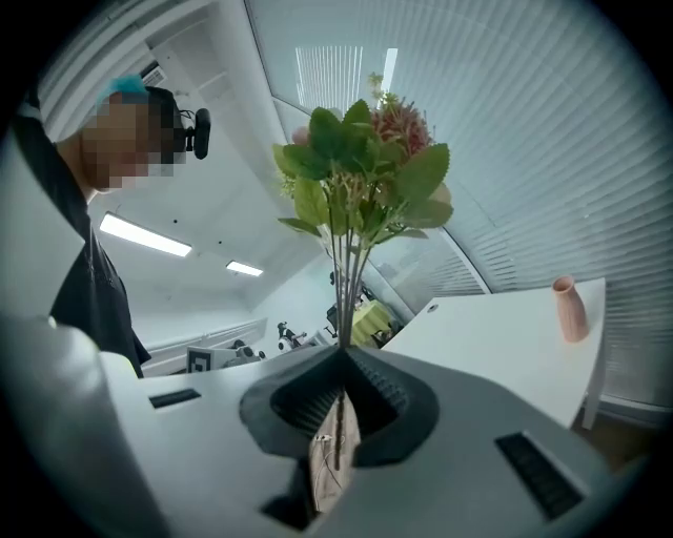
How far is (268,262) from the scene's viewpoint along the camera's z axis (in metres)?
4.43

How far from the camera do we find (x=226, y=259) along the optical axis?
3003mm

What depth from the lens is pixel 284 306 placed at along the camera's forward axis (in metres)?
4.24

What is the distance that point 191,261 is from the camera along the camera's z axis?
7.443 feet

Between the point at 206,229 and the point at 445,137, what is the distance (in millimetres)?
3099

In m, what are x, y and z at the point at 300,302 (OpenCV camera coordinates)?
(-1.071, 0.978, 4.222)

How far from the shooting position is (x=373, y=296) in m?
2.56

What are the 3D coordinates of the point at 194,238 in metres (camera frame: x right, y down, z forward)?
(-2.382, -0.469, 2.046)

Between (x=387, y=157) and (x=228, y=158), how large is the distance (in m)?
2.51

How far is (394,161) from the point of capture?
0.10 m

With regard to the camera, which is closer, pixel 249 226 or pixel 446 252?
pixel 446 252

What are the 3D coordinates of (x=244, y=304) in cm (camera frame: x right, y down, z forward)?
(-284.5, 113.3, 428.7)

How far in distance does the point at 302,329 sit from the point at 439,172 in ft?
14.62

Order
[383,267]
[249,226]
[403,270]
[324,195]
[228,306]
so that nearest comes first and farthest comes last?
[324,195]
[403,270]
[383,267]
[249,226]
[228,306]

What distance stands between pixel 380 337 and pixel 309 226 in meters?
2.11

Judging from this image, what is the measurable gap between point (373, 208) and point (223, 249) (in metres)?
3.55

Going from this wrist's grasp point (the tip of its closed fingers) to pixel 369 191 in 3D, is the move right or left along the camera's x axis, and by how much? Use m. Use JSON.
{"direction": "right", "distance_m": 0.029}

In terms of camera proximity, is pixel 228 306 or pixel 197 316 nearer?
pixel 197 316

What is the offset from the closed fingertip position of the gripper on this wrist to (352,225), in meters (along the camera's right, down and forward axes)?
(0.017, -0.083, 0.008)

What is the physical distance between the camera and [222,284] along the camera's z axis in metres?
3.46

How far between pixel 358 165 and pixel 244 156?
2576 millimetres

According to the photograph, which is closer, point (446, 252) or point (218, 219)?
point (446, 252)

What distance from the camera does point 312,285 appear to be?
4307 millimetres

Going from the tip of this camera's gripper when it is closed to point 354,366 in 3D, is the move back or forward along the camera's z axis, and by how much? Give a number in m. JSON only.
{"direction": "back", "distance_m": 0.020}

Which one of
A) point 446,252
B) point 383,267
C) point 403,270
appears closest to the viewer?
point 446,252

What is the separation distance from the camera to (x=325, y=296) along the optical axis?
420.6 centimetres

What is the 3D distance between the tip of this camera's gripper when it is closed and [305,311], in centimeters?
430.4
